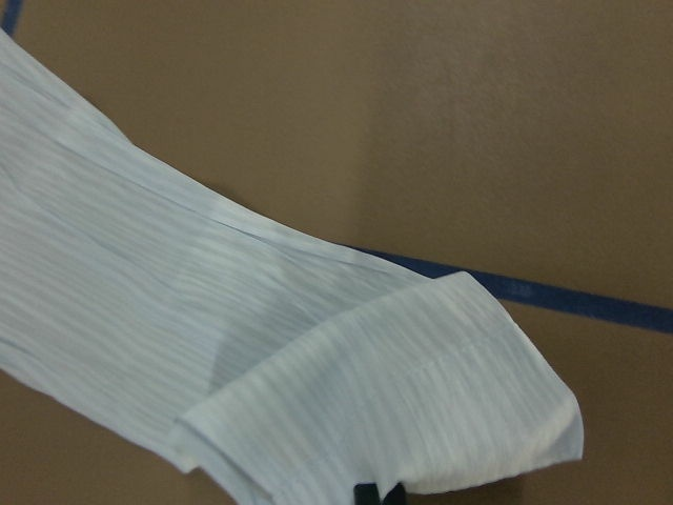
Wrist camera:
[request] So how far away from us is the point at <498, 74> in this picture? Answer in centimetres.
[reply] Around 21.9 cm
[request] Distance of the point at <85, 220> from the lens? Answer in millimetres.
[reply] Around 236 mm
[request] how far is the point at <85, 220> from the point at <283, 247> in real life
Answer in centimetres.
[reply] Around 10.0 cm
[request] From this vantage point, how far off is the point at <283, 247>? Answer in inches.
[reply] Around 8.7 in
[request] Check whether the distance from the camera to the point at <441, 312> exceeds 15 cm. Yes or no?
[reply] Yes
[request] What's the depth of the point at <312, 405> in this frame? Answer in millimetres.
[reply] Around 179 mm
